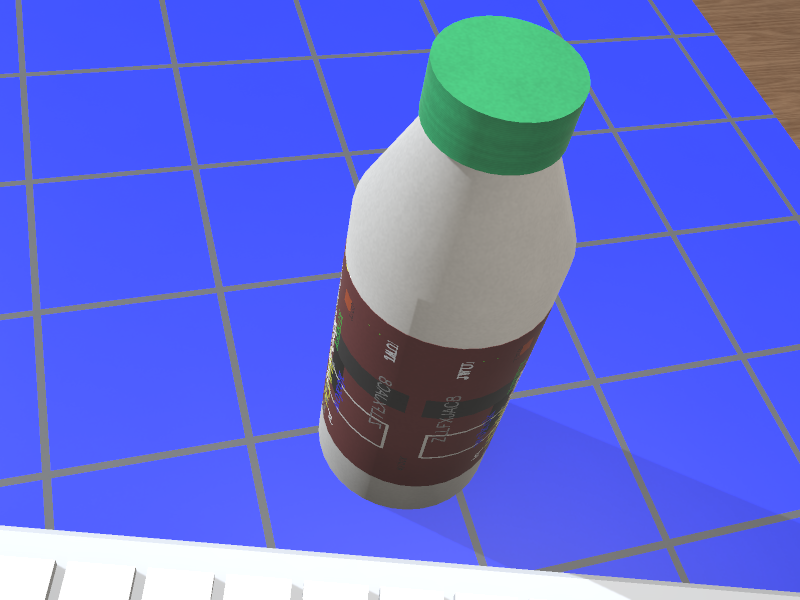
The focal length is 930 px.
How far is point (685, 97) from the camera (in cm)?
39.5
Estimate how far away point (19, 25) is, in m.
0.36
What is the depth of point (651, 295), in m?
0.32
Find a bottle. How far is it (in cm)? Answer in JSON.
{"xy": [452, 263], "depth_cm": 18.2}
